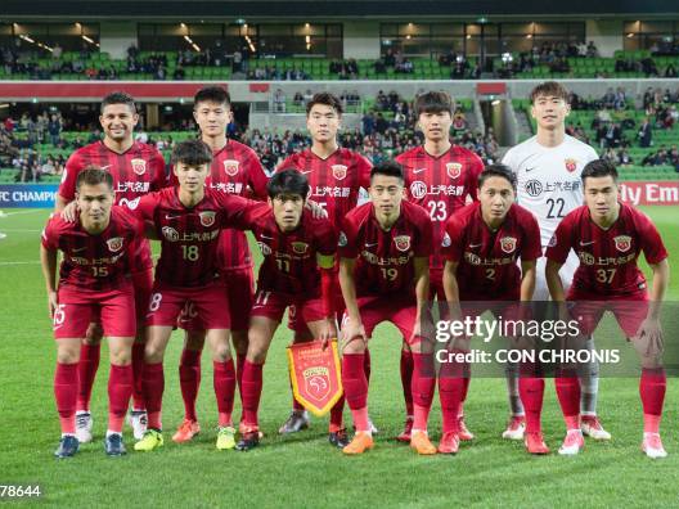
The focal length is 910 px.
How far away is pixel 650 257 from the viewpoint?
5.07 meters

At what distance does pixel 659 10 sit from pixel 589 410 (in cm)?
4356

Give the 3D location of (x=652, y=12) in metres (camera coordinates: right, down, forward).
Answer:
(15.45, -11.96, 44.67)

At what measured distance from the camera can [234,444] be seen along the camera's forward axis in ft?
17.3

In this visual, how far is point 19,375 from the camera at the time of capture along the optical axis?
7.35 metres

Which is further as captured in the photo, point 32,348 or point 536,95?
point 32,348

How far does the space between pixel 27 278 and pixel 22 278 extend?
0.25ft

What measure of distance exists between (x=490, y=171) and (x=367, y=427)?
1638 millimetres

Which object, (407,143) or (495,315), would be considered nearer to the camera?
(495,315)

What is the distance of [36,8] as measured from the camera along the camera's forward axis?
147 feet

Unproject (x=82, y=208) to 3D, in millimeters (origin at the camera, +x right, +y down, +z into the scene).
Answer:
(-1451, -258, 5157)

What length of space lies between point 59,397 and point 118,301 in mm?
635

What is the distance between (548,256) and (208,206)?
201 centimetres

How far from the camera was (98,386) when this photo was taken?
7.04 metres

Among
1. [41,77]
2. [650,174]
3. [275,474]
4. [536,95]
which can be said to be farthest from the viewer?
[41,77]

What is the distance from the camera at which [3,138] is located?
39.0 meters

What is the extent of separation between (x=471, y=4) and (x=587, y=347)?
41.8 m

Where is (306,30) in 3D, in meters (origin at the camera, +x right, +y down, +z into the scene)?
(-1.71, -11.73, 47.52)

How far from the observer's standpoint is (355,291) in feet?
18.0

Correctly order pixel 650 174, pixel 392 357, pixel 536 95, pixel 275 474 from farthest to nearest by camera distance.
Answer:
pixel 650 174
pixel 392 357
pixel 536 95
pixel 275 474

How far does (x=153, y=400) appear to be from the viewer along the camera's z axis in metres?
5.39

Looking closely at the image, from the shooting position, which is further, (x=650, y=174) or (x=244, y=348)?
(x=650, y=174)

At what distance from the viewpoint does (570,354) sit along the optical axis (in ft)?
17.5
